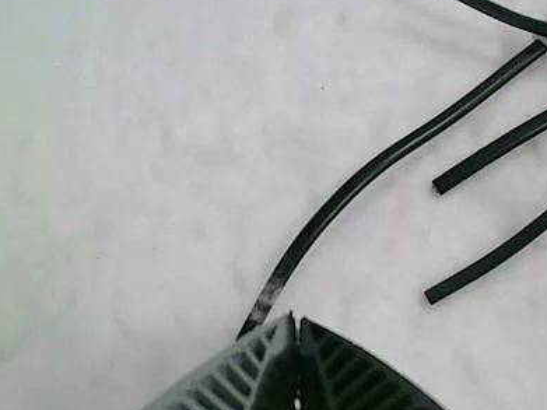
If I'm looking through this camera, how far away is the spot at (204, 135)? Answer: ~18.2 cm.
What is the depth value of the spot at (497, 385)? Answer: ~14.4 cm.
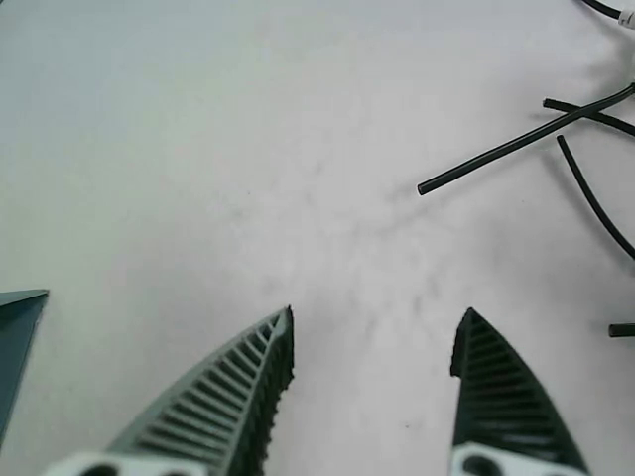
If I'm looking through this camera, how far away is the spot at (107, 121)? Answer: ~25.4 cm.
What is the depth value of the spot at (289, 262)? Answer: ~20.3 cm.
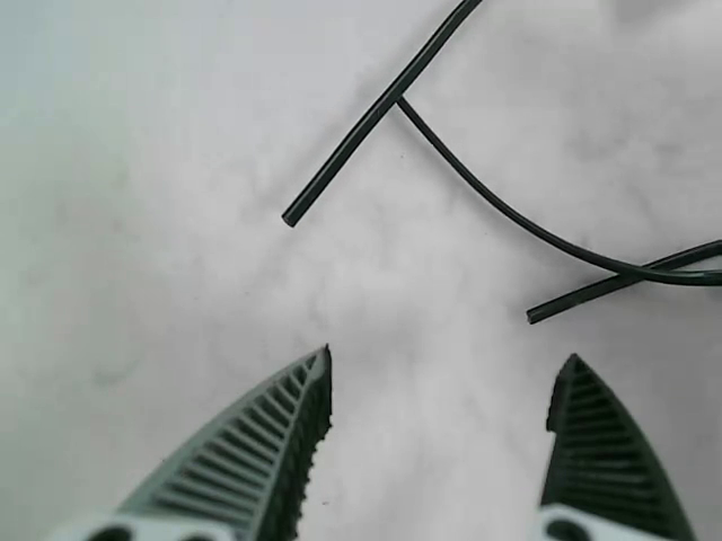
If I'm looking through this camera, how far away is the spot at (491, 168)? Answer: ~16.1 cm.
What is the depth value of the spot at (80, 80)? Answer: ~17.7 cm.
